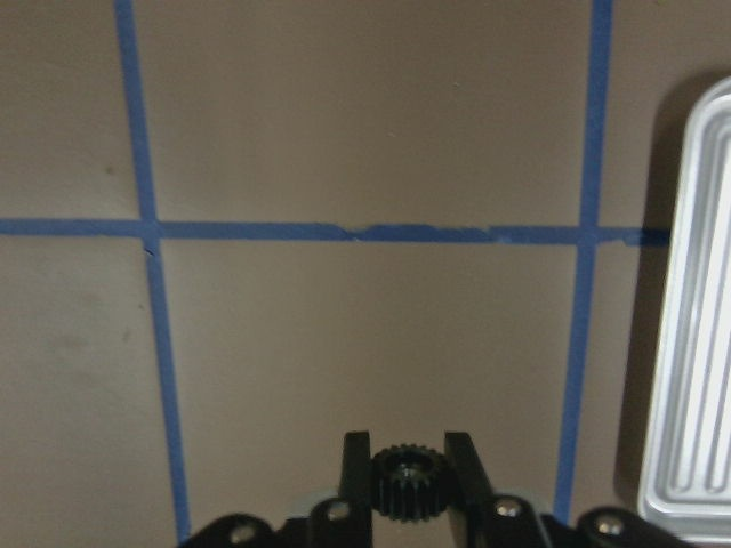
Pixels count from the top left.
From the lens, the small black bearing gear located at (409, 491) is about 126 millimeters away.
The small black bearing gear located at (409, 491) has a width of 18 millimeters.
